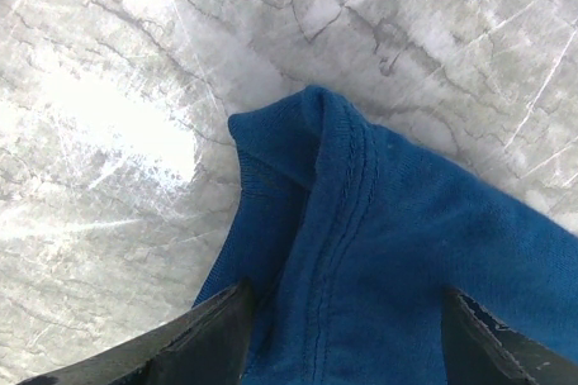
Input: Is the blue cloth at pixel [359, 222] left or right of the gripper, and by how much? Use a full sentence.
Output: The left-right offset of the blue cloth with respect to the end effector is 0.004 m right.
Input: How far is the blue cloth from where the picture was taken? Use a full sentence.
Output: The image puts the blue cloth at a depth of 0.140 m.
